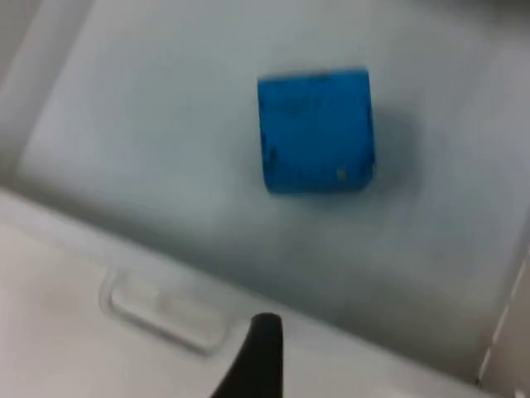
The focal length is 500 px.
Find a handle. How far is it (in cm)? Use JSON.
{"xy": [131, 298], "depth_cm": 26.7}
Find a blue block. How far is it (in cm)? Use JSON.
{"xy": [315, 116], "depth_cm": 22.2}
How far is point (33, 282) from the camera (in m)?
0.27
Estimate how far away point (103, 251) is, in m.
0.20
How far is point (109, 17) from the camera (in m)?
0.29
